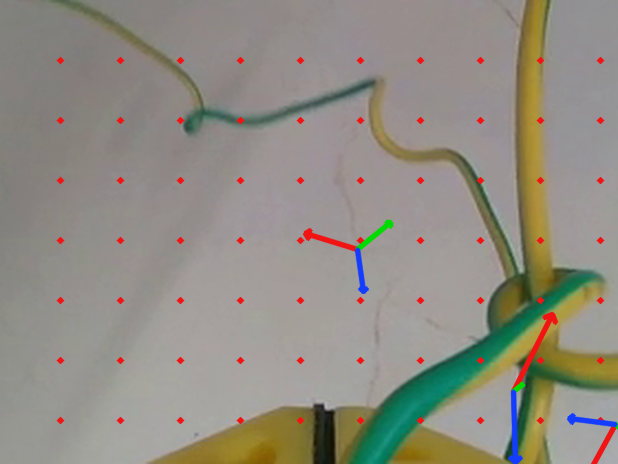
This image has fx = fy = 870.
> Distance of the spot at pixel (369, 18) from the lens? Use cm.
35.1 cm
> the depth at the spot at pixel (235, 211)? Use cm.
31.9 cm
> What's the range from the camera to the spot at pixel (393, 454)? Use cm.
8.2 cm
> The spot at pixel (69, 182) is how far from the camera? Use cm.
32.0 cm
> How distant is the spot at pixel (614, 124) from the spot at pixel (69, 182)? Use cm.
21.1 cm
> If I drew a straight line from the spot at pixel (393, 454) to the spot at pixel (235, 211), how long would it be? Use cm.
24.1 cm
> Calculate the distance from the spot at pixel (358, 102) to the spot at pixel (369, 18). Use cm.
4.0 cm
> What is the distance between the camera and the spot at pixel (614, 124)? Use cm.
33.9 cm
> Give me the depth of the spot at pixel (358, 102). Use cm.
33.7 cm
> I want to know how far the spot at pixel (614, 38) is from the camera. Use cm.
35.4 cm
